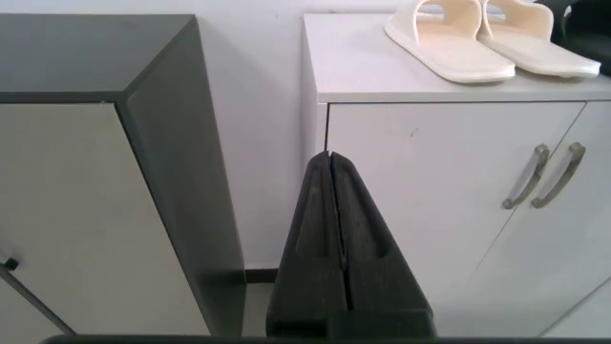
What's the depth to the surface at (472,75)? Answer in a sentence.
I'd estimate 18.5 cm.
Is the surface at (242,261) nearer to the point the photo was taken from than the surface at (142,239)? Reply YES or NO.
NO
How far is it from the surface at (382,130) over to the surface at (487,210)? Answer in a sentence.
It's about 14.1 cm.
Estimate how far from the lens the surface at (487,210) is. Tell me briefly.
Somewhere near 27.0 cm.
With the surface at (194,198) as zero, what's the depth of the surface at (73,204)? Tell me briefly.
About -8.8 cm.
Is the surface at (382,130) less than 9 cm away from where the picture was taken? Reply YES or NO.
NO
